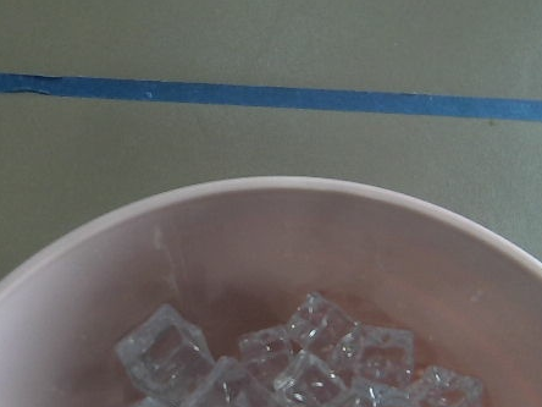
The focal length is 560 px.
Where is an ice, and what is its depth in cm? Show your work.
Position in the image: (164, 356)
Edge pixels: (136, 385), (194, 326)
Size in pixels = sqrt((194 - 136)^2 + (385 - 326)^2) = 83 px
Actual size: about 2.8 cm
Distance from the camera = focal length * actual size / size in pixels = 560 * 2.8 / 83 = 18.9 cm
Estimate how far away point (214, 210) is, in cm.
15.0
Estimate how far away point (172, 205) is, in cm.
14.4
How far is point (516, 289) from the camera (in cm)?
14.8
